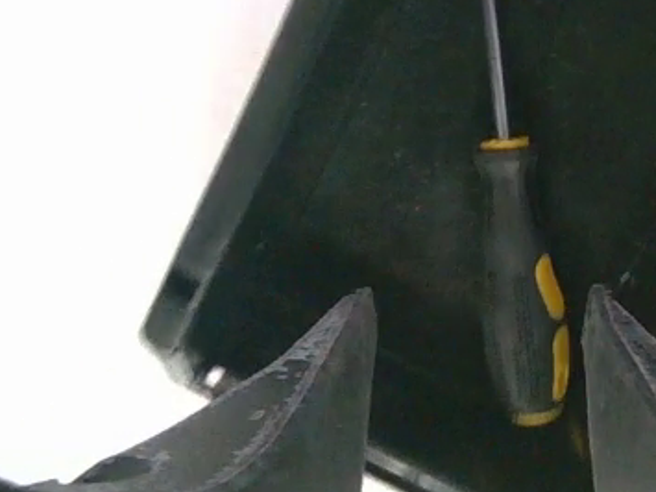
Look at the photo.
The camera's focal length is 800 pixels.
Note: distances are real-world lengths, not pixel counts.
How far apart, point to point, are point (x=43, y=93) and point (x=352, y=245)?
approximately 10.4 cm
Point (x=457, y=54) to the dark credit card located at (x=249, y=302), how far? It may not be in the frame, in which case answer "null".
null
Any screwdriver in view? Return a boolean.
true
